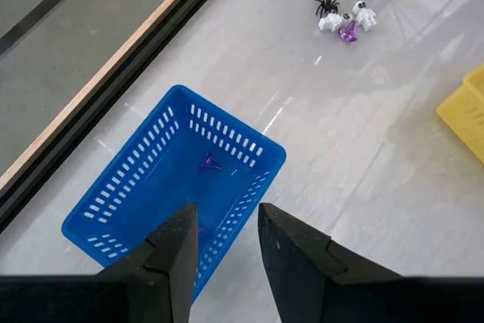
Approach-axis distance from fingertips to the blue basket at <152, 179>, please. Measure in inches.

6.4 in

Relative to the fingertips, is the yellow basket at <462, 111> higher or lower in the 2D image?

Higher

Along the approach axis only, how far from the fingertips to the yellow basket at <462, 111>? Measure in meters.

0.173 m

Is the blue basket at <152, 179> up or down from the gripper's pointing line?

Down

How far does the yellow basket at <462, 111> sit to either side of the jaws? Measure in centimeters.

Right 23.1 cm

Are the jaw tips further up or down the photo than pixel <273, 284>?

Up

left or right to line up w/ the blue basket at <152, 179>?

Left

